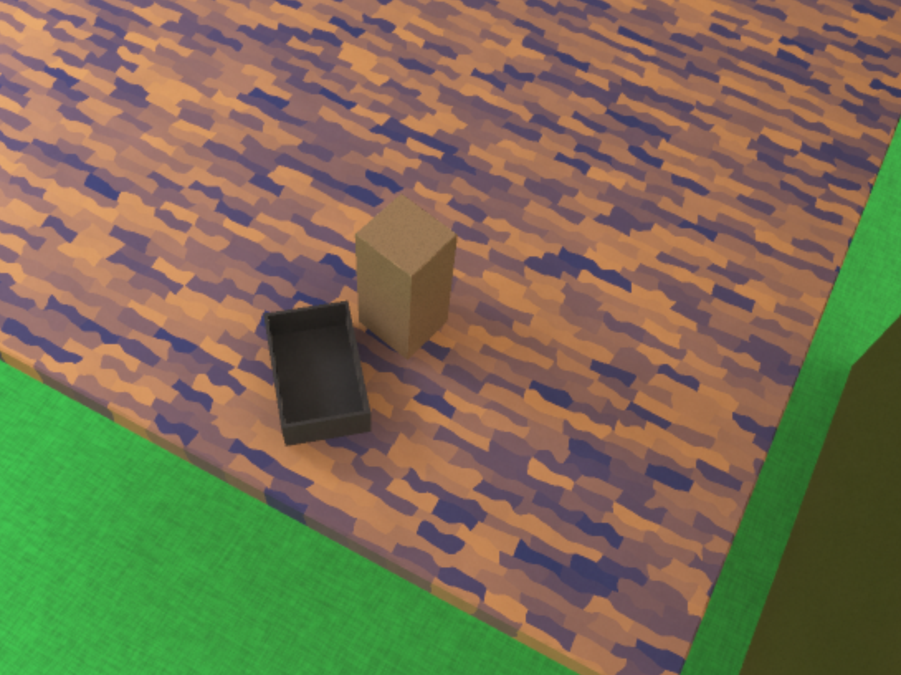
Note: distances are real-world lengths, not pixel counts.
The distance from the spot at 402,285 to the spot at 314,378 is 11 centimeters.
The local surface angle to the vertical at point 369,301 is 0°.
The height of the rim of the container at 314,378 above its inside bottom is 3 centimeters.
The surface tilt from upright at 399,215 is 90°.
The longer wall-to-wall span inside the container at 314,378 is 9 centimeters.
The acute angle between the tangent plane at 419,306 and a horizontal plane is 90°.
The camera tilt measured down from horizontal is 60°.
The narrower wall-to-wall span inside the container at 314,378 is 6 centimeters.
